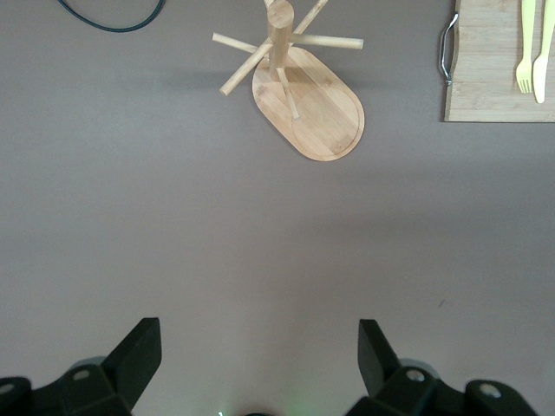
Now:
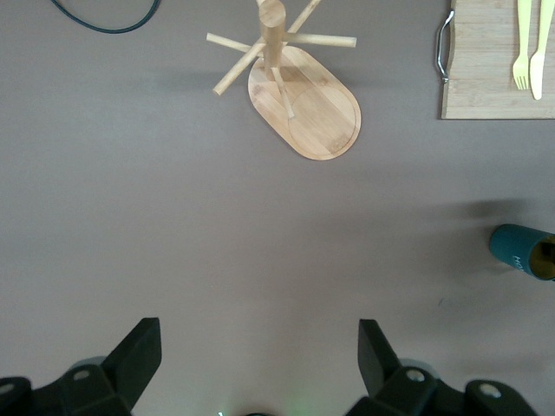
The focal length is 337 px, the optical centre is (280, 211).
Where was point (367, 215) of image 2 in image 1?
[369, 216]
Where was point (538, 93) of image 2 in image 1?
[541, 96]
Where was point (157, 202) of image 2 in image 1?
[160, 201]
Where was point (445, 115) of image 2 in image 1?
[448, 118]
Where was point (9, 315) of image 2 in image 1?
[9, 313]
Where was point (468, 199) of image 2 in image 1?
[470, 202]
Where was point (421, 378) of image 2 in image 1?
on the gripper
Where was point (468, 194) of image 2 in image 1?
[470, 196]
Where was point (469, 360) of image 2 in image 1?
[469, 362]
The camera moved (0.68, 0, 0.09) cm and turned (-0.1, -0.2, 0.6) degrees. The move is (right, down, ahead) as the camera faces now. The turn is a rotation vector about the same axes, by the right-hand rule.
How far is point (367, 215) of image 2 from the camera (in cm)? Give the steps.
Same point in image 1: (369, 216)
Lens distortion: small
With the camera's turn undone = (369, 216) rotated by (0.1, 0.2, -0.6) degrees = (370, 214)
Parallax in x = 370 − 367 = 3 px, too small to triangulate
Estimated depth ≈ 63.8 cm
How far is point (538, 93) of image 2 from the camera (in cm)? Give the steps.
Same point in image 1: (541, 96)
Lens distortion: small
With the camera's turn undone = (541, 96) rotated by (0.1, 0.2, -0.6) degrees = (542, 92)
Parallax in x = 542 − 538 = 4 px, too small to triangulate
Estimated depth ≈ 58.3 cm
